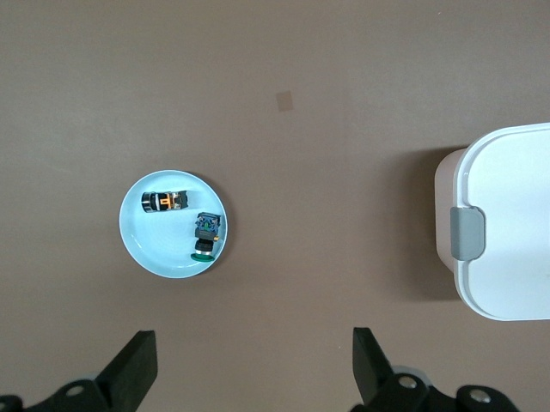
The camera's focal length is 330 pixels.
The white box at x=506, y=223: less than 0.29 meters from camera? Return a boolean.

False

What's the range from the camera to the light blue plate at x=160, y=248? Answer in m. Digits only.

0.584

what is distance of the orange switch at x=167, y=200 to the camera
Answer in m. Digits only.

0.533

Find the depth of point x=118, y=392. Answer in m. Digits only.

0.115

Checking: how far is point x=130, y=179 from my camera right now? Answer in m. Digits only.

0.570

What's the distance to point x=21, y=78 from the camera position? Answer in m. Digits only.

0.556

